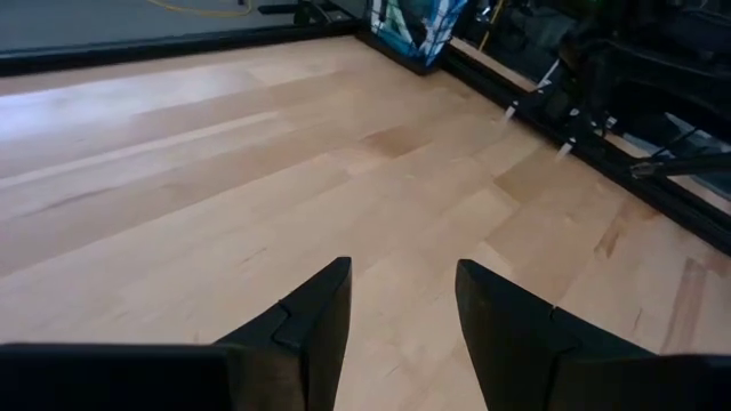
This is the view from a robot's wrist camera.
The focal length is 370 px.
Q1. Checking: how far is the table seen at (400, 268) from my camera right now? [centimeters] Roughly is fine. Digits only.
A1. 33

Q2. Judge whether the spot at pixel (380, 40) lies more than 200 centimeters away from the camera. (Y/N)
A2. N

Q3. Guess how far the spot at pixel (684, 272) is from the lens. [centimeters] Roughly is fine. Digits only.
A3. 45

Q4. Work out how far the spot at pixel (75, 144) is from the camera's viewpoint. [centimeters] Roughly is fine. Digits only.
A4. 33

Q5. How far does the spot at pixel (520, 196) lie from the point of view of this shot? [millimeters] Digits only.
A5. 463

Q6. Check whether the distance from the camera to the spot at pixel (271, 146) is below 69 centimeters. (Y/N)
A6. Y

